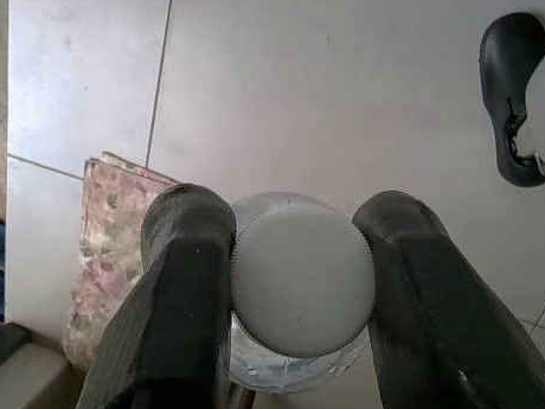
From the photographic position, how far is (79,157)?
0.721 metres

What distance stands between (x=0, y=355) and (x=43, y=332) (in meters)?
0.076

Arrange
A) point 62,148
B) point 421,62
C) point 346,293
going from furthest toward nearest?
point 62,148 → point 421,62 → point 346,293

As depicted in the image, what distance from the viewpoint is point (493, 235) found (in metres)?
0.614

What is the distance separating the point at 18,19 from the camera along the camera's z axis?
0.660 m

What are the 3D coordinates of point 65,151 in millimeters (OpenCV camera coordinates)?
(-312, -81, 723)

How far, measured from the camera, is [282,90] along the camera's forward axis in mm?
608

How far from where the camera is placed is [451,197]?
60.7 centimetres

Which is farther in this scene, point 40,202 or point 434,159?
point 40,202

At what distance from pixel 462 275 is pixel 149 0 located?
24.78 inches

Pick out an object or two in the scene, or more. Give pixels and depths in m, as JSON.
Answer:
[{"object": "tiled floor", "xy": [353, 52], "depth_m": 0.571}]

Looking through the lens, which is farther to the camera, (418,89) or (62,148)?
(62,148)

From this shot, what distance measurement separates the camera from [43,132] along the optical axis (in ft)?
2.362

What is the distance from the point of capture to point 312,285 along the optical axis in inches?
3.20

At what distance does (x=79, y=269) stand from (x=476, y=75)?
658 millimetres

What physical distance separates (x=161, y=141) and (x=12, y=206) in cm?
31.2

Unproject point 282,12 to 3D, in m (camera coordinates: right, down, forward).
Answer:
(0.013, -0.231, 0.573)

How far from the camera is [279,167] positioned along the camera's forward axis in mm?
648
